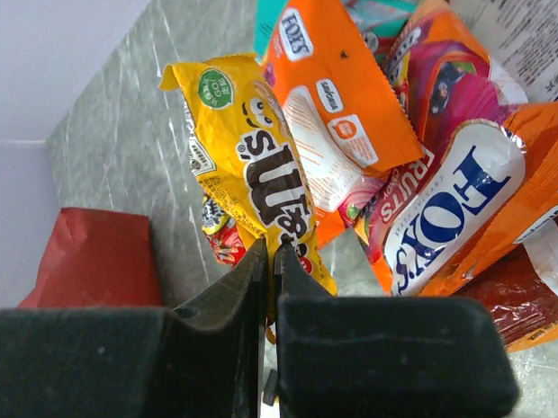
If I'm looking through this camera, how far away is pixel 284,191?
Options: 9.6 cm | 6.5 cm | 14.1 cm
14.1 cm

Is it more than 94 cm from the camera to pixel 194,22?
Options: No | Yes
No

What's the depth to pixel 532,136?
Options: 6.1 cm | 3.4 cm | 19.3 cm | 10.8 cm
10.8 cm

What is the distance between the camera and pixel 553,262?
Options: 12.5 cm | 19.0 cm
12.5 cm

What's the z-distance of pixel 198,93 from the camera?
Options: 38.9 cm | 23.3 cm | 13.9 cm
13.9 cm

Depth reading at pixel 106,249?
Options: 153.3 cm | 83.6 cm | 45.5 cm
45.5 cm

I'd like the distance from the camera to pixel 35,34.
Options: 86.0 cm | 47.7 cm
47.7 cm

